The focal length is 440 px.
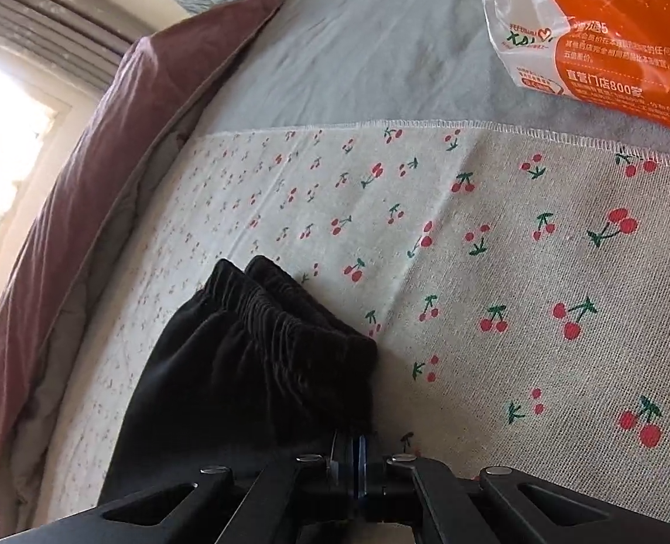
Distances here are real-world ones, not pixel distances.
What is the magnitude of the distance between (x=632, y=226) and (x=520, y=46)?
8.7cm

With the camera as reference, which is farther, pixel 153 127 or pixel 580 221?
pixel 153 127

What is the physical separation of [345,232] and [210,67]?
25.91 inches

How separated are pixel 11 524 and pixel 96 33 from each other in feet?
7.42

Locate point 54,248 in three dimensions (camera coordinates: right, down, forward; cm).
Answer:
(-50.3, -5.9, 67.3)

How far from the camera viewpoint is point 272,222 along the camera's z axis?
12.38 inches

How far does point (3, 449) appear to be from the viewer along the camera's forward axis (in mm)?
650

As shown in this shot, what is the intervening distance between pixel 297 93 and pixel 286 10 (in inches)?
16.72

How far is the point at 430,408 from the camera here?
15.1 centimetres

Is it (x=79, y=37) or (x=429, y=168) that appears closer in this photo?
(x=429, y=168)

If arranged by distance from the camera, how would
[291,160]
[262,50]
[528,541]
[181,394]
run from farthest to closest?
[262,50] > [291,160] > [181,394] > [528,541]

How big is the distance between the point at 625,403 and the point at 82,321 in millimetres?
832

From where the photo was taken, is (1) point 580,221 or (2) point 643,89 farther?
(1) point 580,221

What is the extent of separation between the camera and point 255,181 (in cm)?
38.8

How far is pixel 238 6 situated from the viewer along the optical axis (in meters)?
0.75

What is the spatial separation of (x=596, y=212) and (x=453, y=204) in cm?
6.5

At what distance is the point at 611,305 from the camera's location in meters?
0.12

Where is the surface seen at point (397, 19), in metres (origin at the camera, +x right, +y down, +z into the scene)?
(0.051, -0.225, 0.338)

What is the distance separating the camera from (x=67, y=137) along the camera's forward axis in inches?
81.65

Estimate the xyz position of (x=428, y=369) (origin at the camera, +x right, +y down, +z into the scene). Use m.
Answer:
(0.035, 0.036, 0.159)

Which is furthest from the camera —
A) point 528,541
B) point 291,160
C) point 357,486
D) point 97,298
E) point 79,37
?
point 79,37

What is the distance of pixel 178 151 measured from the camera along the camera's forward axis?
2.365 feet

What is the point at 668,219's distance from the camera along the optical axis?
112mm
